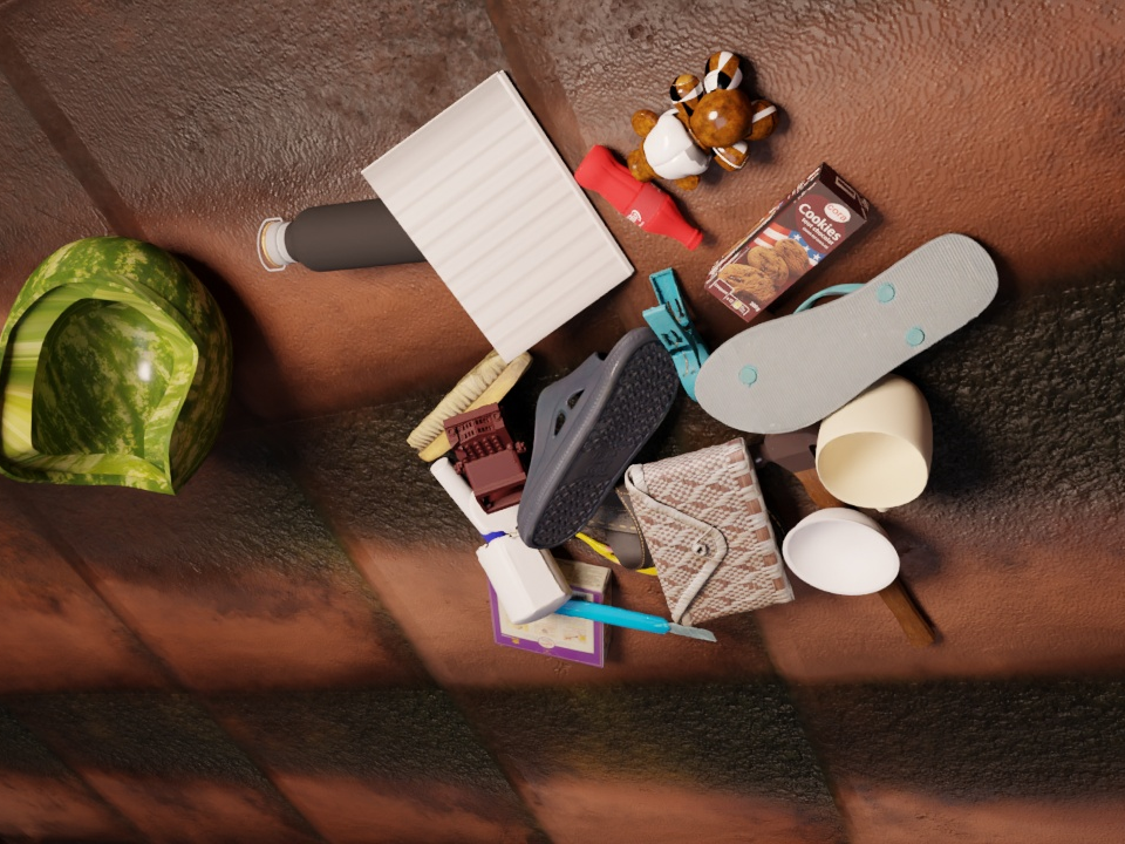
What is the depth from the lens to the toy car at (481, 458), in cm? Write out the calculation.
Edge pixels: (473, 409), (507, 508)
True span parallel to the image plane ≈ 10.6 cm
Apparent span = √((507 − 473)² + (508 − 409)²) = 105 px
Focal length ≈ 1080 px
Depth = focal length × true span / apparent span = 1080 × 10.6 / 105 = 109.0 cm
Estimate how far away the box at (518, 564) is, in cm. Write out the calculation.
Edge pixels: (486, 515), (545, 618)
True span parallel to the image plane ≈ 13.3 cm
Apparent span = √((545 − 486)² + (618 − 515)²) = 119 px
Depth = focal length × true span / apparent span = 1080 × 13.3 / 119 = 120.7 cm
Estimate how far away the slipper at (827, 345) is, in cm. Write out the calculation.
Edge pixels: (706, 412), (997, 272)
True span parallel to the image plane ≈ 27.6 cm
Apparent span = √((997 − 706)² + (412 − 272)²) = 323 px
Depth = focal length × true span / apparent span = 1080 × 27.6 / 323 = 92.3 cm
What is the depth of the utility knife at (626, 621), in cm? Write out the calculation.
Edge pixels: (562, 606), (715, 638)
True span parallel to the image plane ≈ 17.9 cm
Apparent span = √((715 − 562)² + (638 − 606)²) = 156 px
Depth = focal length × true span / apparent span = 1080 × 17.9 / 156 = 123.9 cm
